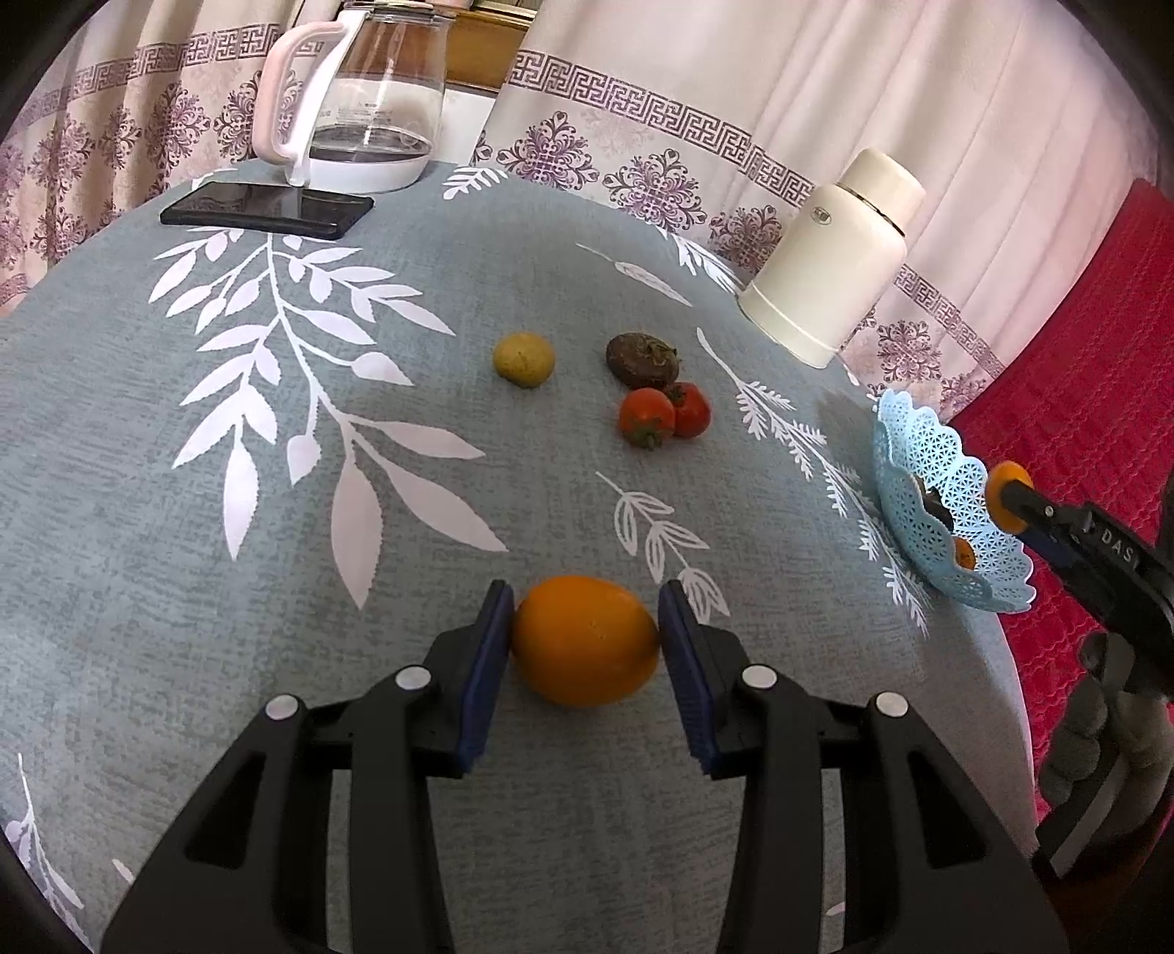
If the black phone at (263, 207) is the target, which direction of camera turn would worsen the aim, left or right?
Right
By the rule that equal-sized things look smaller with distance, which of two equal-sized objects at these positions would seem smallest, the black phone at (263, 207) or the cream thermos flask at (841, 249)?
The cream thermos flask
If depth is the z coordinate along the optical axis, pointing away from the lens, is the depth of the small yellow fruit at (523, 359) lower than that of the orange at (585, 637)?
No
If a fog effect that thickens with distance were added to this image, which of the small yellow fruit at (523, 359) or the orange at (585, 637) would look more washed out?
The small yellow fruit
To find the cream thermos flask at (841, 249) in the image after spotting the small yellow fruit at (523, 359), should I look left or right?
Right
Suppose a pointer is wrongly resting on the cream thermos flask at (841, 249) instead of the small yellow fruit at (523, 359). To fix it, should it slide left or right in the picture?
Left
